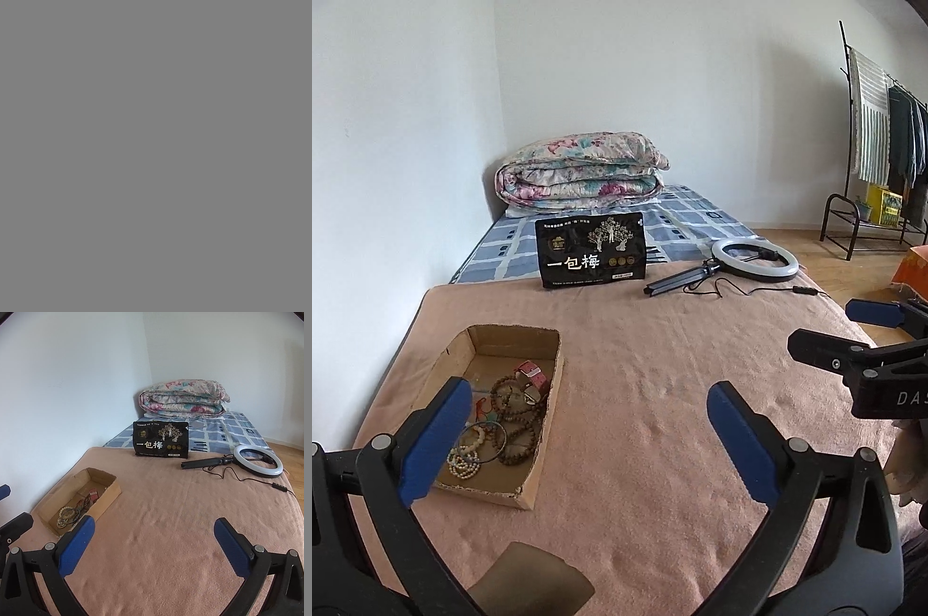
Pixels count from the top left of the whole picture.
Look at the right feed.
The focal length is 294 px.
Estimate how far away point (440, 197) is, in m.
0.736
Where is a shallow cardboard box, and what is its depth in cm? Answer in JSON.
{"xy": [453, 360], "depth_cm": 41.5}
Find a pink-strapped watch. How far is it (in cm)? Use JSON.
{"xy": [533, 374], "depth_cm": 35.2}
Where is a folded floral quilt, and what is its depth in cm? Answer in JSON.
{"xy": [581, 176], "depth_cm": 116.4}
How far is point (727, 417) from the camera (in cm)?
9.1
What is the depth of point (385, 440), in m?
0.066
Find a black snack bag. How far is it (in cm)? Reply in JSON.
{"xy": [592, 251], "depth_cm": 62.8}
